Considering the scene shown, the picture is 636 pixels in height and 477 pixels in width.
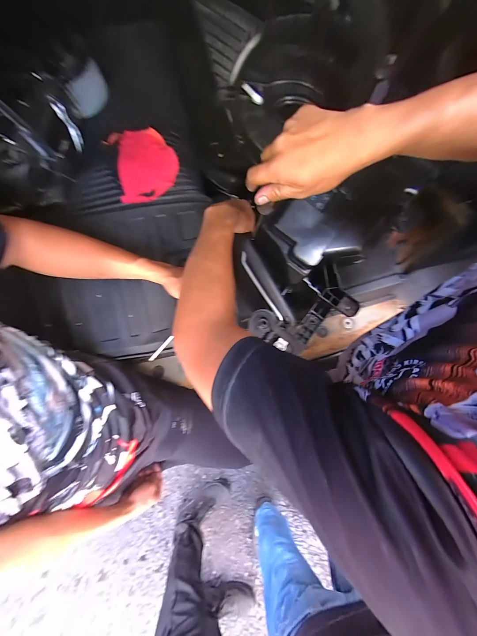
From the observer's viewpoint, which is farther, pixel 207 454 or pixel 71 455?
pixel 207 454

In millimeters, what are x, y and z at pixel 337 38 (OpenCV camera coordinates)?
(227, -639, 570)

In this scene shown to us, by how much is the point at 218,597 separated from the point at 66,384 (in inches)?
53.10

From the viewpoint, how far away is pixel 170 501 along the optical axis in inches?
48.88

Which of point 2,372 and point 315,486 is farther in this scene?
point 2,372

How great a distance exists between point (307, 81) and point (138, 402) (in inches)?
30.66

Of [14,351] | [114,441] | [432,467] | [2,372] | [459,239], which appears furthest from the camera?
[459,239]

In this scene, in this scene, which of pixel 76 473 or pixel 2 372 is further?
pixel 76 473

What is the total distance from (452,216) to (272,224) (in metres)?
0.554

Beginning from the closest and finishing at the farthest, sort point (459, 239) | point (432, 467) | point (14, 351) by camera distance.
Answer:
point (432, 467) < point (14, 351) < point (459, 239)

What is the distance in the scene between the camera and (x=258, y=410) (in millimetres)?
178

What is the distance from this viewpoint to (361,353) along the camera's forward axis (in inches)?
14.03

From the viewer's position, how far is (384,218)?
47.8cm

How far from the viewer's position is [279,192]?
1.036ft

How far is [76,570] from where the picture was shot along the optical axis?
1168 mm

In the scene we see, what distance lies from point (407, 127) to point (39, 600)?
6.903 ft

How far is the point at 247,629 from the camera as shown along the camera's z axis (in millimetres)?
1131

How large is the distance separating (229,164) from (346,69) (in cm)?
32.5

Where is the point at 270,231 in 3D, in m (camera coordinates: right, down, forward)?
(0.060, -0.162, 0.469)

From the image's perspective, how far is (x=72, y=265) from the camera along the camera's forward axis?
0.433 meters

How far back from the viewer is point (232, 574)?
3.868ft

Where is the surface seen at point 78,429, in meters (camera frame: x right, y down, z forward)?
(-0.272, 0.191, 0.425)

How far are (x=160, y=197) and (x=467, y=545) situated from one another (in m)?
0.626
